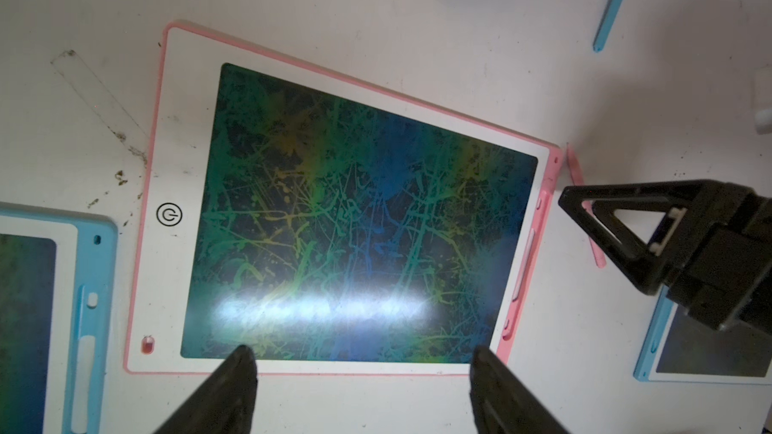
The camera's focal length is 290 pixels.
**Question:** What's the left-right separation from the fingertips to the blue-framed tablet @ (33, 261)?
1. right by 17 centimetres
2. left by 17 centimetres
**Answer:** 2.

**Question:** wrist view, fingers at the blue stylus @ (616, 5), up or down?
1. down
2. up
**Answer:** 2.

**Question:** how far ahead along the gripper direction is the blue stylus @ (616, 5)
1. 58 centimetres
2. 29 centimetres
3. 41 centimetres
4. 21 centimetres
**Answer:** 4.

**Question:** Sideways distance, fingertips to the blue stylus @ (616, 5)?
1. left by 21 centimetres
2. right by 21 centimetres
**Answer:** 2.

**Question:** Tell me how much farther the gripper must advance to line up with the blue-framed tablet @ (33, 261).
1. 6 centimetres
2. 10 centimetres
**Answer:** 1.

